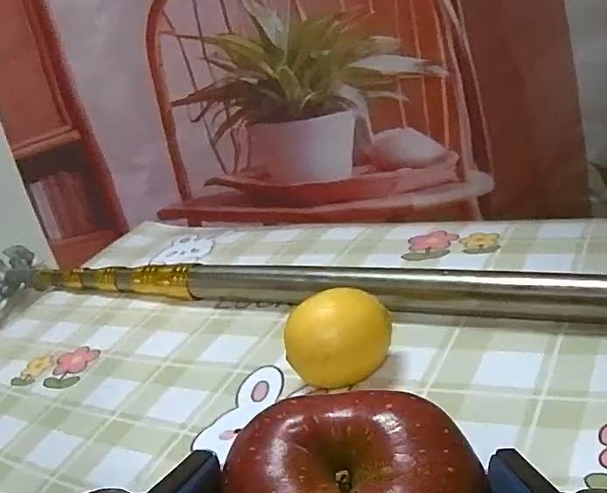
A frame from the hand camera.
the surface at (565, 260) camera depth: 17.3 in
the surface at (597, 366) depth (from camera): 12.8 in
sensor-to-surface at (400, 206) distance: 30.8 in
